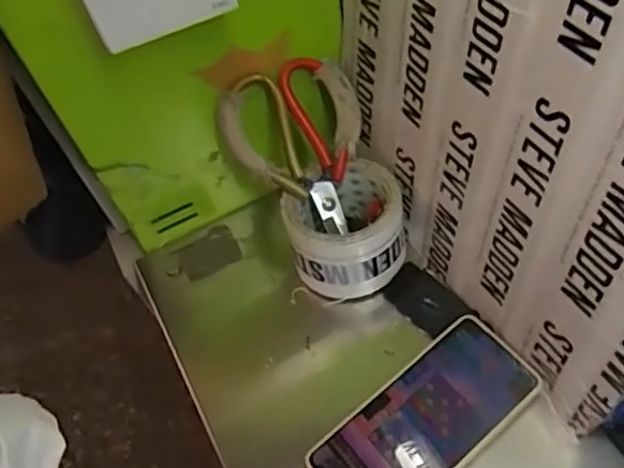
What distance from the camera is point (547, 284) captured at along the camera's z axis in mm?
379

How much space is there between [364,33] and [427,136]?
0.10 metres

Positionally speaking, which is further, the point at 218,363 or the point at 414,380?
the point at 218,363

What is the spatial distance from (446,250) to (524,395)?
12.8 centimetres

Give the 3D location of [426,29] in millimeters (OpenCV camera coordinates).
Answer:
(78, -138, 400)

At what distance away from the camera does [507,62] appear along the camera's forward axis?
1.104 feet

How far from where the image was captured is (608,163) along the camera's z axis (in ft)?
0.96

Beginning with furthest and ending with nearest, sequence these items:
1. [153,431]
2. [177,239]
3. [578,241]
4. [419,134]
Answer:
[153,431] → [177,239] → [419,134] → [578,241]

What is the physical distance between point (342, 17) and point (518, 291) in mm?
264

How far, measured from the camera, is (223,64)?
48.1 cm

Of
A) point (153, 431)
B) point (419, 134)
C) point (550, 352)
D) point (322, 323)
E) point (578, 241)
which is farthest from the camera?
point (153, 431)

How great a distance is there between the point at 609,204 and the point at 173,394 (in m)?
1.16

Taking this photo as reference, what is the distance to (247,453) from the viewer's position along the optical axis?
0.80 m

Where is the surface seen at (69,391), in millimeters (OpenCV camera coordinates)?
(-504, 332, 1350)

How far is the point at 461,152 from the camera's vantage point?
409 millimetres

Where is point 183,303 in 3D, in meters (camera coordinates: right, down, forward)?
(-0.127, 0.071, 0.636)

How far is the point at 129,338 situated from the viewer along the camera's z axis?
1.40 meters

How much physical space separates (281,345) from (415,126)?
42.0 centimetres

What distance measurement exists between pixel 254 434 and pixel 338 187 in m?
0.41

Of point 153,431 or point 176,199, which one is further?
point 153,431

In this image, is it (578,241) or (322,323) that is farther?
(322,323)

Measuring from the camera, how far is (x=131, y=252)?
0.61 metres

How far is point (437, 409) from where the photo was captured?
428 mm
